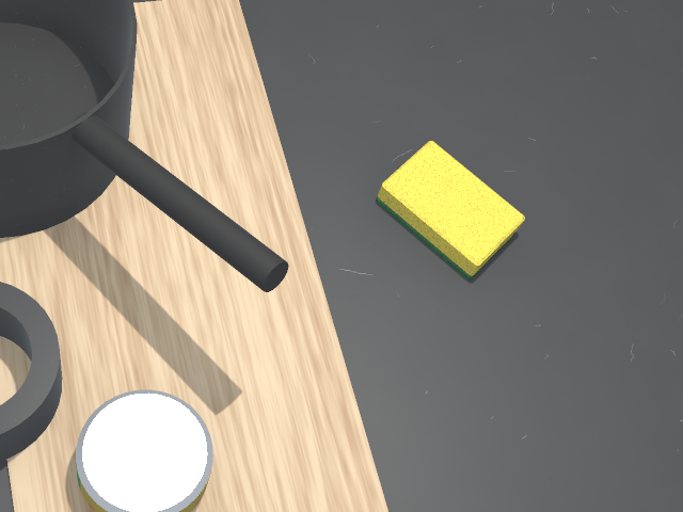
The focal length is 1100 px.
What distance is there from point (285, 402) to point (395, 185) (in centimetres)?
18.7

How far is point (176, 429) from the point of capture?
693 millimetres

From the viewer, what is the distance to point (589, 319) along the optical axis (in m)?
0.83

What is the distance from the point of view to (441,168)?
33.11 inches

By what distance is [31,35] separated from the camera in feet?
2.80

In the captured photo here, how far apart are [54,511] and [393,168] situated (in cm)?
36.3

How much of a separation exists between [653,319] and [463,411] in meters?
0.17

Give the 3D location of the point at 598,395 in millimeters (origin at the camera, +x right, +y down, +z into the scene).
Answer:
(185, 100, 803)

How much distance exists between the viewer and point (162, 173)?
0.67 metres

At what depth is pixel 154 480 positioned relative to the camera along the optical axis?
0.67 metres

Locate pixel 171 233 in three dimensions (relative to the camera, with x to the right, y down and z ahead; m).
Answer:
(-0.123, -0.017, 0.798)

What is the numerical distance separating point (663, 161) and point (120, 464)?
511 millimetres

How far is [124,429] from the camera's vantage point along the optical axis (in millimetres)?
686

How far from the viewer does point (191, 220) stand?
0.66 m

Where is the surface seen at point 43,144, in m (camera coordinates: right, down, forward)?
(-0.187, -0.070, 0.685)

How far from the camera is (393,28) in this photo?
933 mm
